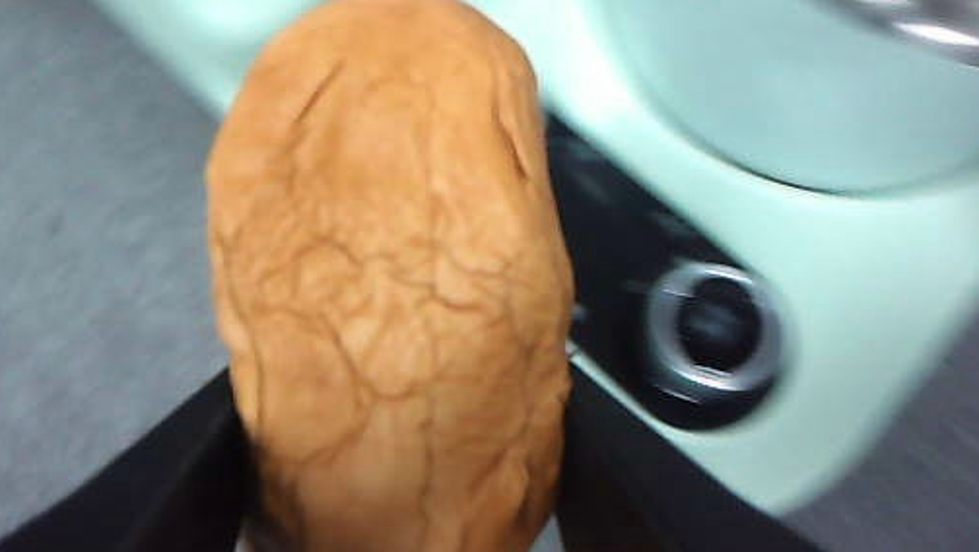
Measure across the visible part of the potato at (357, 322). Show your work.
Physical size ~ 4.5 cm
Opposite edges: (225, 340), (572, 295)
Apparent size = sqrt((572 - 225)**2 + (340 - 295)**2) = 350 px
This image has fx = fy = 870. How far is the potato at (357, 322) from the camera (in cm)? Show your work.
Distance = focal length * physical size / apparent size = 870 * 4.5 / 350 = 11.2 cm
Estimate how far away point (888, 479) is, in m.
0.284
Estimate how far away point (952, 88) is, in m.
0.193
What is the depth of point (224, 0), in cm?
24.5
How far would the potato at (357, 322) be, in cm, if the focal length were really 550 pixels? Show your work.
Distance = focal length * physical size / apparent size = 550 * 4.5 / 350 = 7.1 cm
